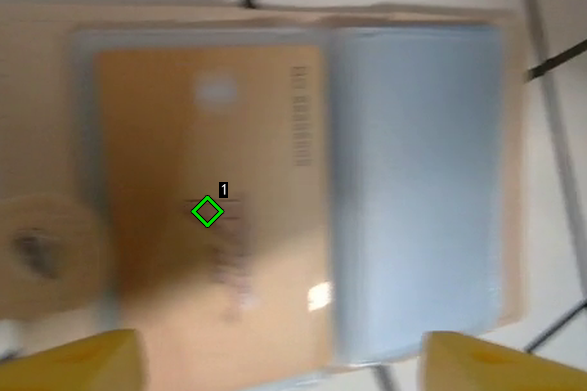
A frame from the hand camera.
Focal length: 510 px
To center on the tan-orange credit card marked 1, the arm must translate left.
